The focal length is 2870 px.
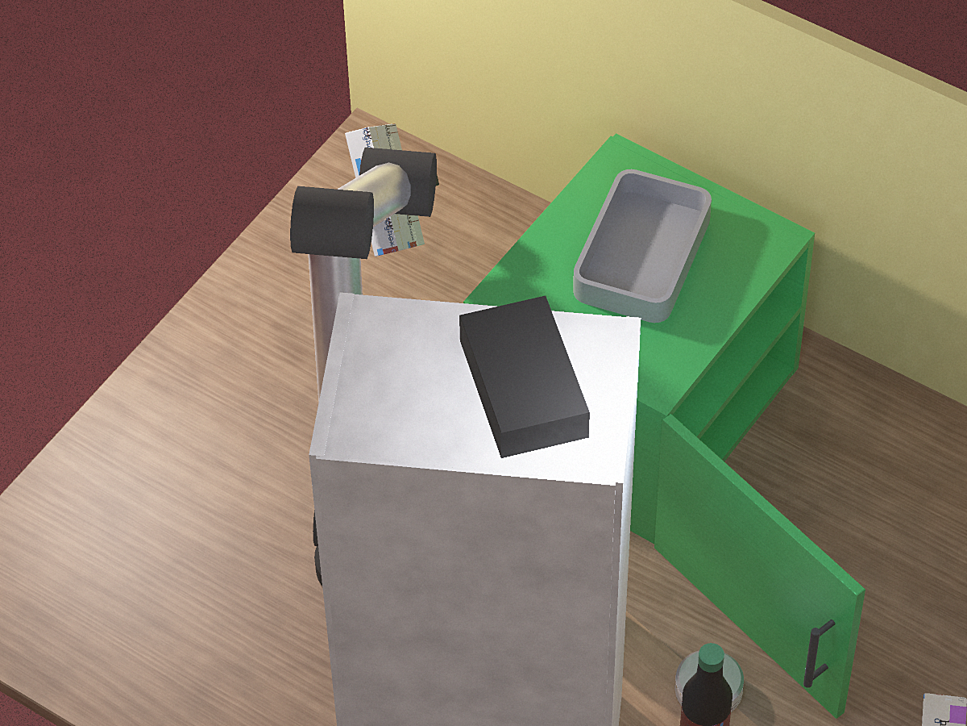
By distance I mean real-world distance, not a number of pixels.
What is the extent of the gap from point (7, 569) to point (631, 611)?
0.812m

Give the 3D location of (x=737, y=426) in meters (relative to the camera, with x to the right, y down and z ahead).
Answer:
(0.340, 0.085, 3.840)

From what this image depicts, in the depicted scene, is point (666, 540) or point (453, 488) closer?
point (453, 488)

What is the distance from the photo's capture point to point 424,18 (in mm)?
3971

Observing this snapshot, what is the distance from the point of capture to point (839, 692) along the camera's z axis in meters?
3.531

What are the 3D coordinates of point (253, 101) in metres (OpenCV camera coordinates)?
(-0.418, -0.475, 5.210)

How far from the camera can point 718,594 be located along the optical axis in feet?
11.999

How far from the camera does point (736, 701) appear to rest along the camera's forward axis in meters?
3.573

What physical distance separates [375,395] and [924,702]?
3.315 feet

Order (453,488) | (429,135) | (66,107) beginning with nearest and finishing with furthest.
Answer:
1. (453,488)
2. (429,135)
3. (66,107)

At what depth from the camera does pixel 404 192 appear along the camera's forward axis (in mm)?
3354

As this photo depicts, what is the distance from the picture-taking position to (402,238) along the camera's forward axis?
3698 millimetres

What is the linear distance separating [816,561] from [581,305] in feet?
1.544

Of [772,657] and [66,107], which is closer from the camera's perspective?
[772,657]

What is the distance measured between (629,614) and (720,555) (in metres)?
0.162

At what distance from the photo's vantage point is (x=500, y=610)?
3.077 m

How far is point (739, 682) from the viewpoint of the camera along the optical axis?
3574 mm
